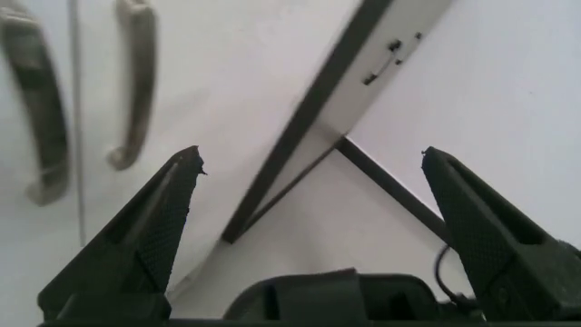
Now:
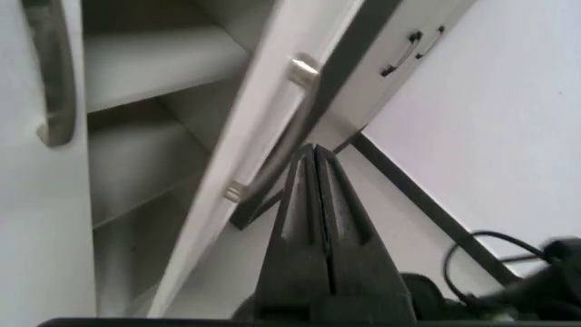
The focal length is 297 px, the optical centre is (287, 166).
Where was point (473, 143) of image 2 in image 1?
[455, 144]
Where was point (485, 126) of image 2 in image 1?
[465, 127]
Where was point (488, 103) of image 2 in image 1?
[467, 104]
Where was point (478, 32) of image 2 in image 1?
[454, 37]
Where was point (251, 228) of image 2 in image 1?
[242, 240]
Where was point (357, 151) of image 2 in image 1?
[343, 156]
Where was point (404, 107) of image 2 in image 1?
[387, 111]
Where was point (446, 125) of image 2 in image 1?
[428, 128]
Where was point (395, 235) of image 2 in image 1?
[385, 238]
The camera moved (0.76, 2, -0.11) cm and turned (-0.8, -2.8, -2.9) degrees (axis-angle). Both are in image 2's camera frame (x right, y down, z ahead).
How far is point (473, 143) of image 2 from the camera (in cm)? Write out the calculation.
Match in image 1: (455, 144)
Lens distortion: small
With the camera's turn undone = (455, 144) rotated by (0.8, 2.8, 2.9) degrees = (476, 148)
Parallax in y = 148 - 143 = 5 px, too small to triangulate
Depth: about 119.1 cm
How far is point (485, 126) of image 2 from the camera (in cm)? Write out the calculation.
Match in image 1: (465, 127)
Lens distortion: small
With the camera's turn undone = (465, 127) rotated by (0.8, 2.8, 2.9) degrees = (488, 131)
Parallax in y = 131 - 126 = 5 px, too small to triangulate
Depth: about 114.0 cm
